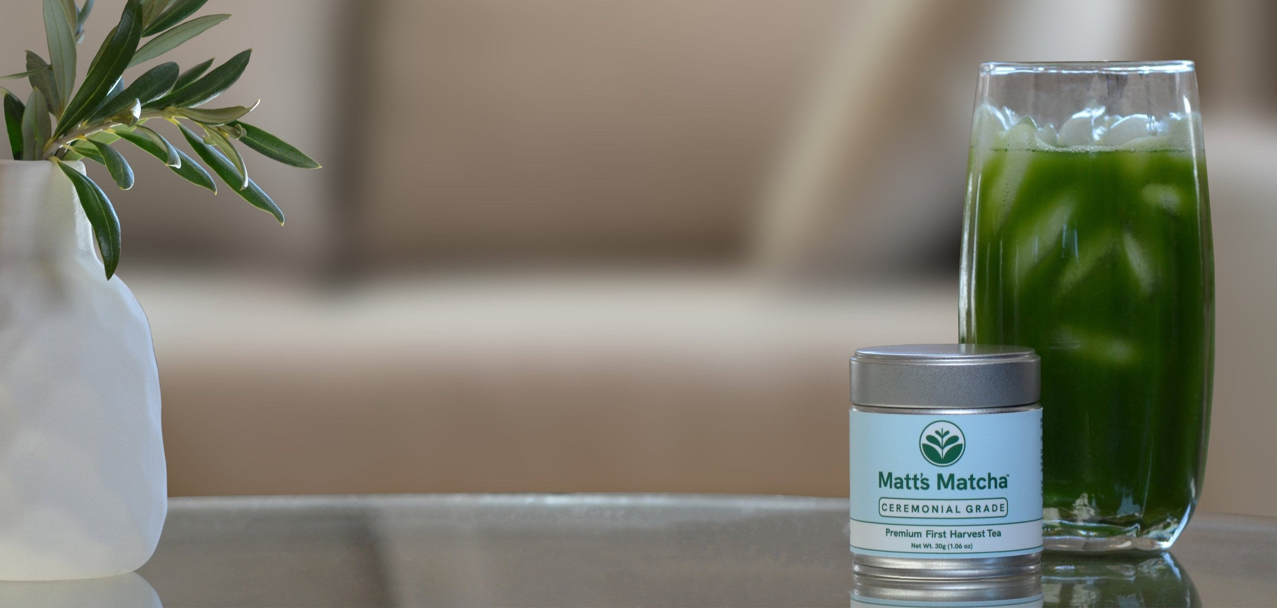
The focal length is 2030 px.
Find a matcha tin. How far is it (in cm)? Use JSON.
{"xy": [946, 461], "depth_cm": 60.3}
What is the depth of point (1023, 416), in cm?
61.0
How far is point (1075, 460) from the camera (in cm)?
66.0
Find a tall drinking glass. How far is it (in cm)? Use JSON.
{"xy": [1098, 283], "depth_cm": 65.9}
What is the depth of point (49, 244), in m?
0.651
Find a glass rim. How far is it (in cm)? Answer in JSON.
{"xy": [1087, 68], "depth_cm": 66.9}
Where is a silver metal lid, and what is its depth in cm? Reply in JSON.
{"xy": [945, 376], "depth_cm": 60.1}
